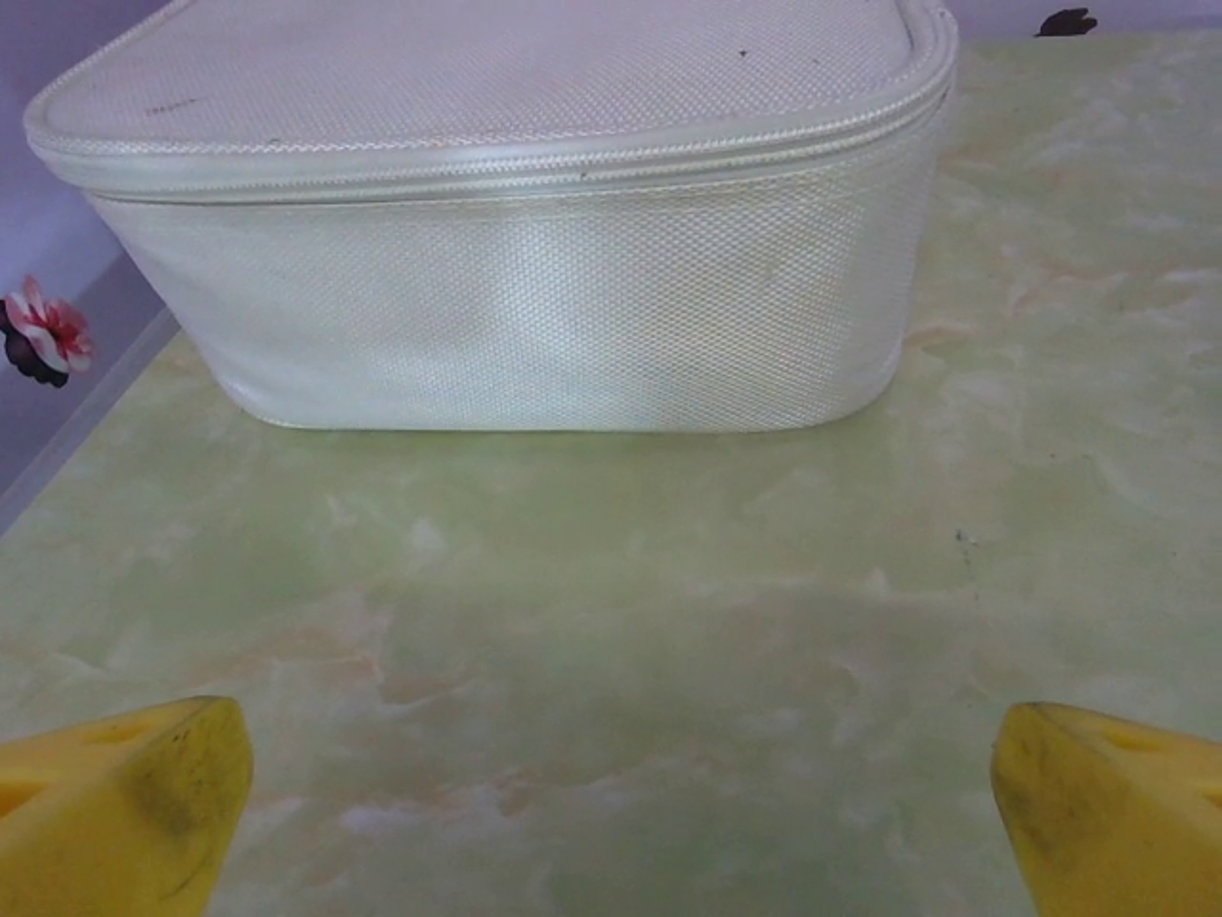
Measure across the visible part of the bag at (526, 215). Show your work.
Actual size ≈ 20.0 cm
Endpoints: (102, 215), (925, 215)
Size in pixels = 925 - 102 = 823 px
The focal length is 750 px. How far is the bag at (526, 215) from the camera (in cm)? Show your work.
Distance = focal length · actual size / size in pixels = 750 · 20.0 / 823 = 18.2 cm
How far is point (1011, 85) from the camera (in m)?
0.323
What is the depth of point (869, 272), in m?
0.175
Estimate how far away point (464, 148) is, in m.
0.156
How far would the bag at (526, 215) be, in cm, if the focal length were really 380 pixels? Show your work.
Distance = focal length · actual size / size in pixels = 380 · 20.0 / 823 = 9.2 cm
